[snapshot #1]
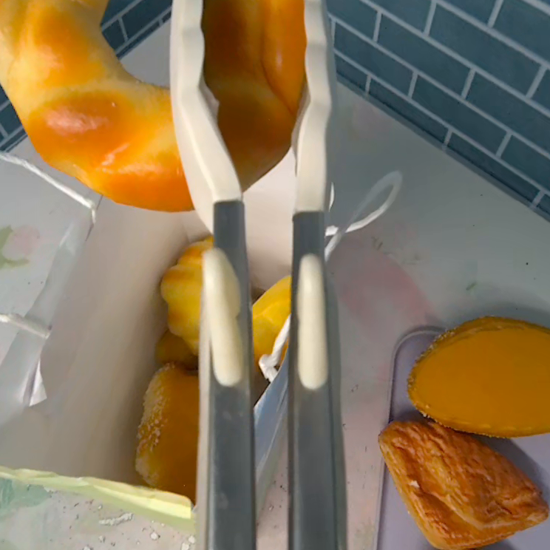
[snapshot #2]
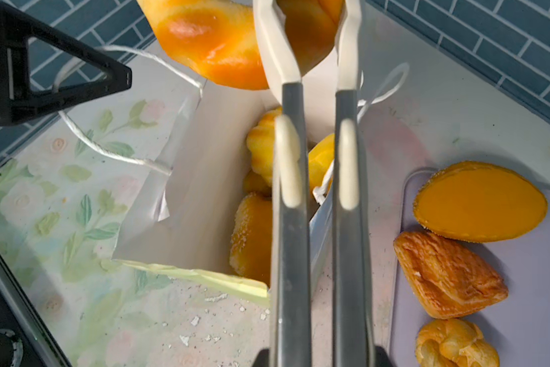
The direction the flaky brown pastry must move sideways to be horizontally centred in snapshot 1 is left.
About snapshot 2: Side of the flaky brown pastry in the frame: right.
